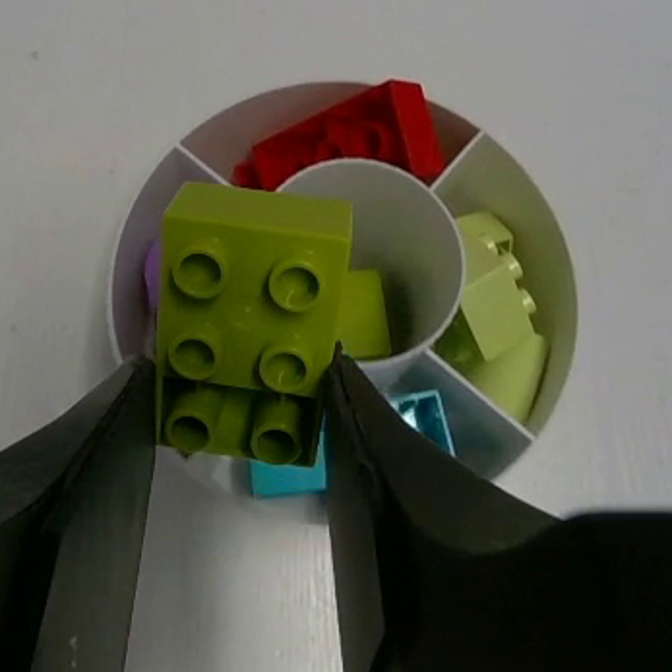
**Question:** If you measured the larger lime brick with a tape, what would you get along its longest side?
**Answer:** Lengthwise, the larger lime brick comes in at around 48 millimetres.

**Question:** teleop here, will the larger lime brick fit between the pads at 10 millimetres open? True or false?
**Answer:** False

